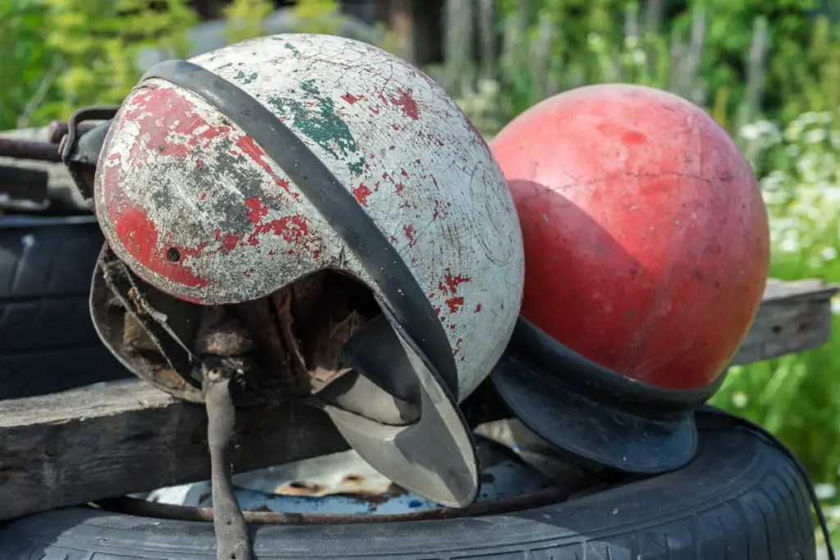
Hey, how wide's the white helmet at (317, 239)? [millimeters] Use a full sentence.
To fit around the white helmet at (317, 239), the fingers should spread 226 millimeters.
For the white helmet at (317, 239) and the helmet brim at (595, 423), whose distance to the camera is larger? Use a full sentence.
Out of the white helmet at (317, 239) and the helmet brim at (595, 423), the one further from the camera is the helmet brim.
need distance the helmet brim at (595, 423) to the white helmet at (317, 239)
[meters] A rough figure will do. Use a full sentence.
The helmet brim at (595, 423) and the white helmet at (317, 239) sit about 0.26 meters from each other.
